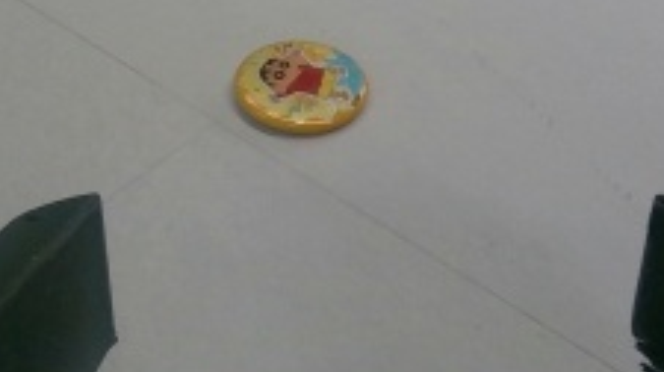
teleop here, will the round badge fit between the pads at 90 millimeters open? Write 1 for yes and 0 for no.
1
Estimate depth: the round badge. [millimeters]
211 millimeters
